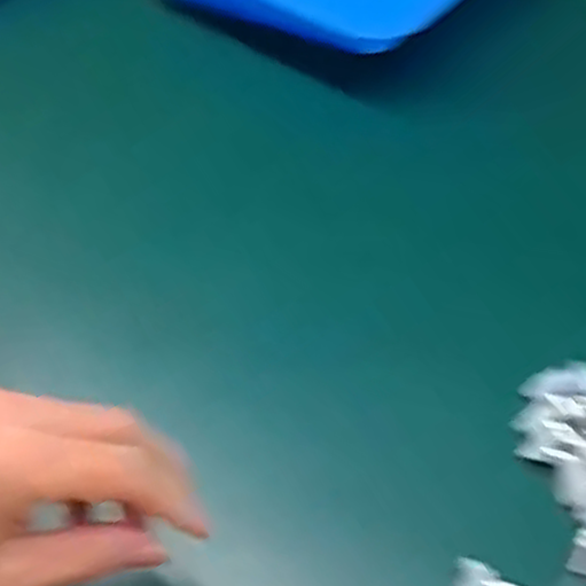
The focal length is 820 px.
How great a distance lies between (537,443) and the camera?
0.412m

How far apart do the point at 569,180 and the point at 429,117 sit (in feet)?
0.425

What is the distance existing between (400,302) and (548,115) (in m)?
0.192

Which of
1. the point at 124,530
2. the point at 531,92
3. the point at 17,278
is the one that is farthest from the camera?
the point at 531,92

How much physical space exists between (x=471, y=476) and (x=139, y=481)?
498mm

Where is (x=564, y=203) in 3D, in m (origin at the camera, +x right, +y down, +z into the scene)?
(0.221, -0.076, 0.711)

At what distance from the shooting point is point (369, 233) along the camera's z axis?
0.688m

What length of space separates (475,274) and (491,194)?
0.069 meters

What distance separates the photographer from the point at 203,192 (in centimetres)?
61.6

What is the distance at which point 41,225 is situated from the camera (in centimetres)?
57.3

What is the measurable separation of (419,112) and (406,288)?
147 millimetres

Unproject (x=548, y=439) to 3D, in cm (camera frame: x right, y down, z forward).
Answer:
(11.8, 6.8, 41.2)

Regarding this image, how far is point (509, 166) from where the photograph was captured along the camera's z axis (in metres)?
0.700

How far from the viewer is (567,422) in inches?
16.57

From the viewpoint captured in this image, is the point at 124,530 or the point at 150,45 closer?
the point at 124,530

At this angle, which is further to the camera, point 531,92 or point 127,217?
point 531,92

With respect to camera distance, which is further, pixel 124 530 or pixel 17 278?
pixel 17 278

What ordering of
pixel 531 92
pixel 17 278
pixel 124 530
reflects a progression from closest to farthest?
pixel 124 530 < pixel 17 278 < pixel 531 92

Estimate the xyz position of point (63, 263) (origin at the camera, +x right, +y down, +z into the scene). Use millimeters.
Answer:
(-168, -22, 578)

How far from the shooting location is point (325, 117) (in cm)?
64.2

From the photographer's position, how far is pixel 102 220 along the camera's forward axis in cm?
58.7

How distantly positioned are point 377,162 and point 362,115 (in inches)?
1.63

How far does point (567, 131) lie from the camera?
2.270 ft
